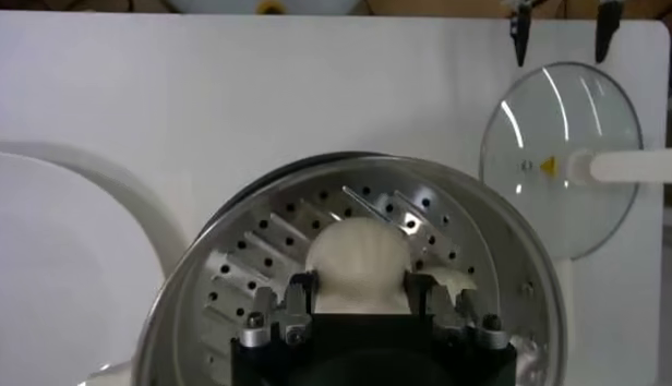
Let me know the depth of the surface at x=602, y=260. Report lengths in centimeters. 56 cm
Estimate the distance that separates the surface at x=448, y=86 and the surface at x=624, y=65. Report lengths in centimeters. 30 cm
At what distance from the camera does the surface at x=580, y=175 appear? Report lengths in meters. 0.48 m
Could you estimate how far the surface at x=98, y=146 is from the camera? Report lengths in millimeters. 384 mm
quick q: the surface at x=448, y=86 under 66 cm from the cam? Yep
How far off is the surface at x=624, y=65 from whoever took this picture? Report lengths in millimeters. 531 mm
